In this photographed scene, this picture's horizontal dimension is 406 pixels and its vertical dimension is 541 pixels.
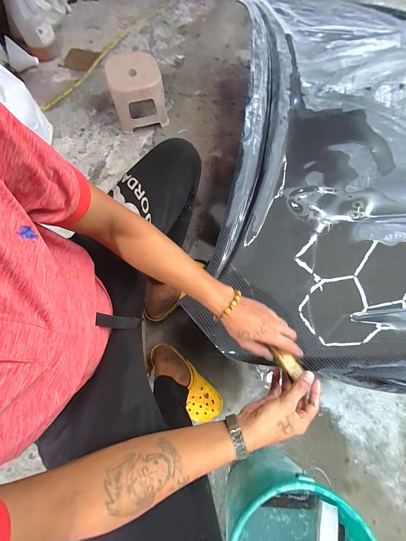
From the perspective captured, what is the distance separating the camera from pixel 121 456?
0.970ft

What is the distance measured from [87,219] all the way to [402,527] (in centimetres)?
102.7

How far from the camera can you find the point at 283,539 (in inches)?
17.37

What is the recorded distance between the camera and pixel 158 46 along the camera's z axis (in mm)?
1312

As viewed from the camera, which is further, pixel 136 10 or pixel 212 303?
pixel 136 10

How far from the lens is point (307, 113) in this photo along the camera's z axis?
67.2 centimetres

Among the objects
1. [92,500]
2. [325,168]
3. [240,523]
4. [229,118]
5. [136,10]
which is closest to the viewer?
[92,500]

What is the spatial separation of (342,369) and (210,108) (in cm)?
124.2

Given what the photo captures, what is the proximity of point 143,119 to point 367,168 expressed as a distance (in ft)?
3.10

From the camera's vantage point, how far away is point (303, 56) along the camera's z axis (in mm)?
761

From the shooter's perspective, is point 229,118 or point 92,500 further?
point 229,118

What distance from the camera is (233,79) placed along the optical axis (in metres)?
1.23

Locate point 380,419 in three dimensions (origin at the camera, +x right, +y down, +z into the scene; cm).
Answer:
(52.5, 44.0, 67.6)

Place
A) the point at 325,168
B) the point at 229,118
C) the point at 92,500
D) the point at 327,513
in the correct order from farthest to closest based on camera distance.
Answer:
the point at 229,118 → the point at 325,168 → the point at 327,513 → the point at 92,500

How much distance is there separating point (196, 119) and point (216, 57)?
490 millimetres

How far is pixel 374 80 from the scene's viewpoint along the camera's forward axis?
0.65 metres

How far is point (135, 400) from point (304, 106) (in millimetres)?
877

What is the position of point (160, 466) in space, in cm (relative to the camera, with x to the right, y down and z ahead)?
(-5.4, 25.1, 29.2)

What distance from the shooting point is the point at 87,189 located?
301 millimetres

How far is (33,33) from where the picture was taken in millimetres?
1207

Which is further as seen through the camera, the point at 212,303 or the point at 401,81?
the point at 401,81

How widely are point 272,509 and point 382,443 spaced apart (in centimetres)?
41.9

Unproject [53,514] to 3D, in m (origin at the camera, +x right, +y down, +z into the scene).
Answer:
(-0.156, 0.254, 0.238)
